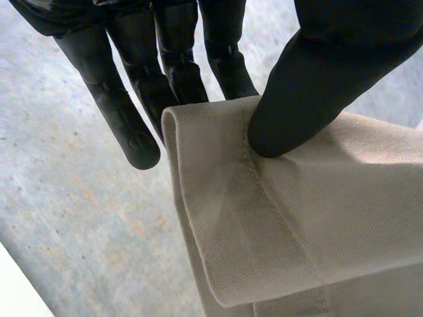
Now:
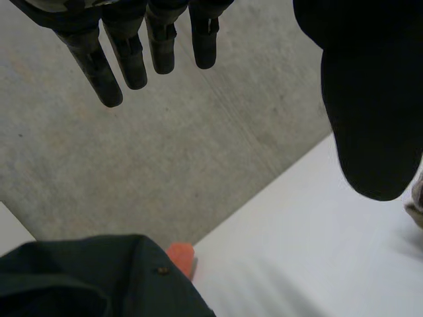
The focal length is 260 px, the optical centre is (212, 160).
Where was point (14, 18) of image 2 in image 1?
[84, 154]
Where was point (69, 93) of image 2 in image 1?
[127, 212]
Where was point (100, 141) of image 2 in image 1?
[155, 256]
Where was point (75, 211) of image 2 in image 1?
out of view
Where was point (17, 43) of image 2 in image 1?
[85, 174]
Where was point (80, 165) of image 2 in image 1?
[136, 282]
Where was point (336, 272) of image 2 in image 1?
out of view
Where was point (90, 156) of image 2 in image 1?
[146, 271]
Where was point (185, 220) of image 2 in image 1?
out of view
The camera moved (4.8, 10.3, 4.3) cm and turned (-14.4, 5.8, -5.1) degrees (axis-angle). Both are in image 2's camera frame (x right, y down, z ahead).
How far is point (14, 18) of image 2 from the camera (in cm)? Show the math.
Same point in image 1: (84, 154)
Lens distortion: small
With the camera's turn undone = (84, 154) rotated by (14.4, -5.8, 5.1) degrees = (47, 70)
Parallax in y = 70 - 18 = 52 px
Pixels from centre = 70 - 160 = -90 px
Depth = (focal length * move down - pixels from centre * move ahead) / parallax = (260 * 10.3 - (-90) * 4.3) / 52 = (2678 - (-387)) / 52 = 3065 / 52 = 58.9 cm
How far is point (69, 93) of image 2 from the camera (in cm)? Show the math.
Same point in image 1: (127, 212)
Lens distortion: small
With the camera's turn undone = (127, 212) rotated by (14.4, -5.8, 5.1) degrees = (97, 138)
Parallax in y = 138 - 93 = 45 px
Pixels from centre = 138 - 160 = -22 px
Depth = (focal length * move down - pixels from centre * move ahead) / parallax = (260 * 10.3 - (-22) * 4.3) / 45 = (2678 - (-94.6)) / 45 = 2772.6 / 45 = 61.6 cm
